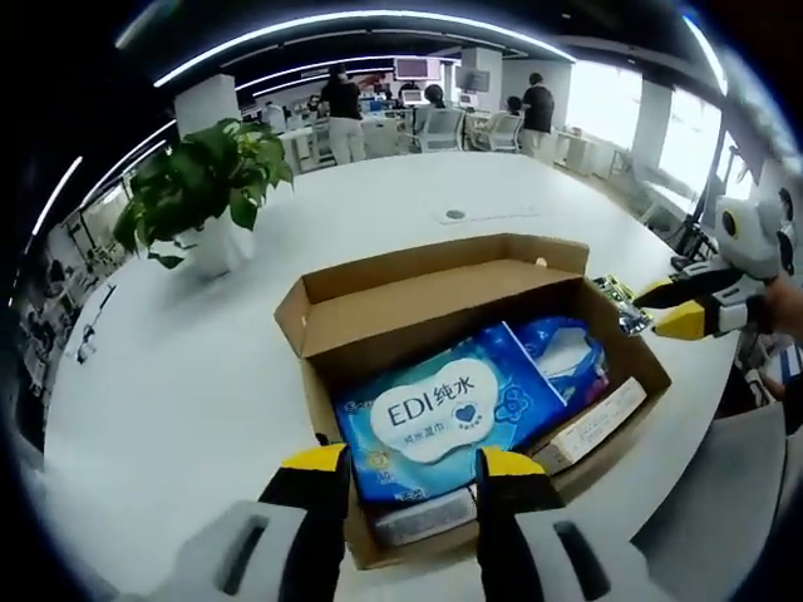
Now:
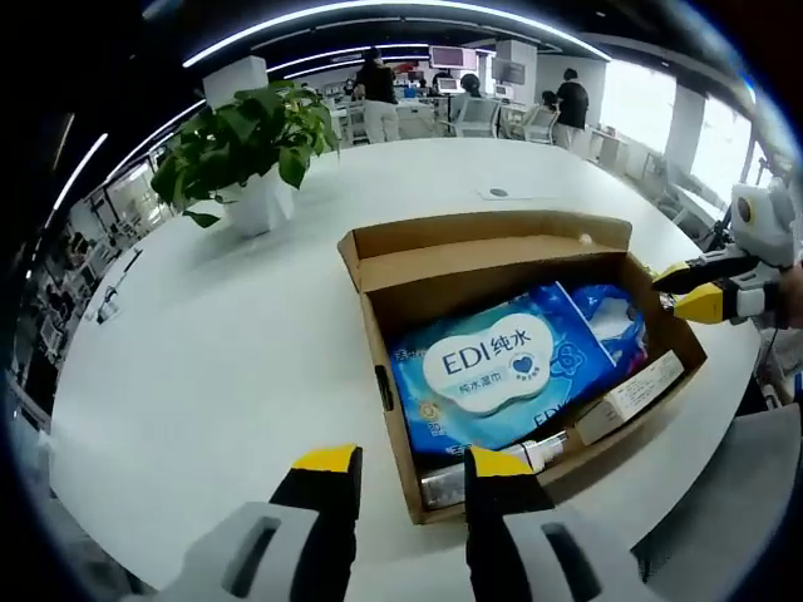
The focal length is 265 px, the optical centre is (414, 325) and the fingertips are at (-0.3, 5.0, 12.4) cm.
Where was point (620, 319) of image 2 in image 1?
[577, 347]
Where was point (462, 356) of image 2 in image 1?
[406, 408]
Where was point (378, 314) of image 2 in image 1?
[322, 373]
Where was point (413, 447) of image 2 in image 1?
[362, 496]
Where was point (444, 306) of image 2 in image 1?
[388, 358]
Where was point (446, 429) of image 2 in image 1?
[395, 476]
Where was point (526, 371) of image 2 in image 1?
[469, 420]
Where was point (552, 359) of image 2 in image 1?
[497, 404]
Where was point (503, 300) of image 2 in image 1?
[447, 346]
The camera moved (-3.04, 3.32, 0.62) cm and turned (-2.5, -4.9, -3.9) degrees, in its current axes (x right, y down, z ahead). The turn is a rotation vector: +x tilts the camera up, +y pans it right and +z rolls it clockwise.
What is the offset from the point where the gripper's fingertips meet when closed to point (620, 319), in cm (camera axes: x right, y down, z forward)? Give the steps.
In image 1: (577, 347)
Lens distortion: too large to triangulate
Estimated depth ≈ 20.7 cm
Right of the camera ≈ 20.7 cm
Down from the camera ≈ -0.7 cm
Offset = (right, down, depth) - fingertips = (20.7, -0.7, 20.7) - (-0.3, 5.0, 12.4) = (21.0, -5.7, 8.3) cm
Between the fingers? no
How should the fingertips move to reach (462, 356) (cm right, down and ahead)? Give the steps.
In image 1: (406, 408)
Lens distortion: small
Without the rotation = (406, 408) rotated by (2.5, 4.9, 3.9) degrees = (423, 396)
Shift in y = 396 - 356 = 40 px
Pixels from centre = 396 - 325 = 71 px
Depth = (focal length × move down - pixels from centre × move ahead) / shift = (265 × 3.32 - 71 × 0.62) / 40 = (879.8 - 44.02) / 40 = 835.78 / 40 = 20.9 cm
Right of the camera = (x - centre x) × depth / focal length = (462 - 414) × 20.9 / 265 = 3.8 cm
Down from the camera = (y - centre y) × depth / focal length = (356 - 325) × 20.9 / 265 = 2.4 cm
Offset = (right, down, depth) - fingertips = (3.8, 2.4, 20.9) - (-0.3, 5.0, 12.4) = (4.1, -2.6, 8.5) cm
Between the fingers? no
